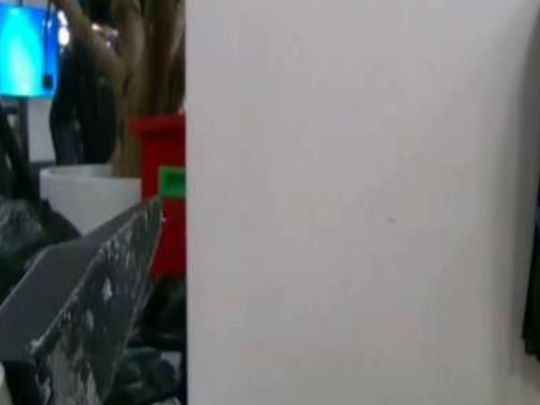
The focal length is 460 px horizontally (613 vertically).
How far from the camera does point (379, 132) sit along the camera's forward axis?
0.536 meters

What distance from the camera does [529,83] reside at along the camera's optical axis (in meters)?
0.474

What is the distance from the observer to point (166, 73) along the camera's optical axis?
1020mm

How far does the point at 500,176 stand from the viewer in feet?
1.615

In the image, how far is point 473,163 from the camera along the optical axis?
1.644 feet

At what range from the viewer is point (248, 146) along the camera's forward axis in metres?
0.597

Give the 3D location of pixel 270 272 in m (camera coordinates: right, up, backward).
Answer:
(0.002, -0.067, -0.596)

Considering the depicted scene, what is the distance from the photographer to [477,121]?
496 millimetres

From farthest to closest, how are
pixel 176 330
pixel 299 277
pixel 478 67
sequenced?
pixel 176 330, pixel 299 277, pixel 478 67

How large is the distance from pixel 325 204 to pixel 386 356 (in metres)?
0.158

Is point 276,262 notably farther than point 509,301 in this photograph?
Yes

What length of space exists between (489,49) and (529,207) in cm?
13.9

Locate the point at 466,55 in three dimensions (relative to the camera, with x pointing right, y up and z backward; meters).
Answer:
(0.221, 0.124, -0.496)

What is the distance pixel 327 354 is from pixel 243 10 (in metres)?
0.345

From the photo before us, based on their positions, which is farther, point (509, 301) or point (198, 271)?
point (198, 271)

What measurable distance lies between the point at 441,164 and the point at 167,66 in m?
0.682

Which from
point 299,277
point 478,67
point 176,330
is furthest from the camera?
point 176,330

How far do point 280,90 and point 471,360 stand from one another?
1.103 ft

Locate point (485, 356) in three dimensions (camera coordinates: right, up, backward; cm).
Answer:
(25.0, -13.5, -51.2)

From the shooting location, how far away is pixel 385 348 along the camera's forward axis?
1.808 ft

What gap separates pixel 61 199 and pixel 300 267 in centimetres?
57.9

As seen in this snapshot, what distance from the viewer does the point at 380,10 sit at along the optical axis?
20.72 inches

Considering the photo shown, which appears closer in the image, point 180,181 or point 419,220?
point 419,220
